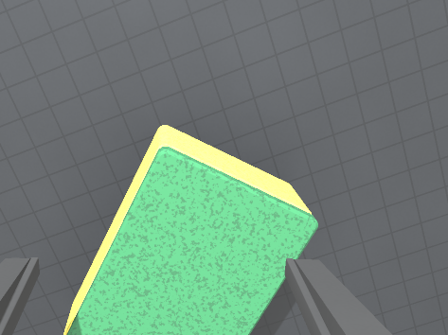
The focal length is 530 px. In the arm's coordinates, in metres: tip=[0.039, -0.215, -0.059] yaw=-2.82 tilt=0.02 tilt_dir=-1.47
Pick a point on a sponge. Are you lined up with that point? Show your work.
Sponge: at (184, 273)
Going straight down, the gripper lands at: (162, 230)
Error right in the picture ≈ 0.008 m
Error up in the picture ≈ -0.015 m
Picture right, in the arm's axes = (cos(yaw), sin(yaw)) = (cos(-2.82), sin(-2.82)) = (-0.949, -0.316)
Picture up, in the arm's axes = (-sin(yaw), cos(yaw)) = (0.316, -0.949)
Move = error right · picture right + error up · picture up = 0.008 · (-0.949, -0.316) + (-0.015) · (0.316, -0.949) = (-0.012, 0.012) m
Target = tip + move = (0.039, -0.215) + (-0.012, 0.012) = (0.027, -0.203) m
Length of the move = √((-0.012)² + 0.012²) = 0.017 m
Lined up (within 0.02 m)? 0.017 < 0.02, so yes
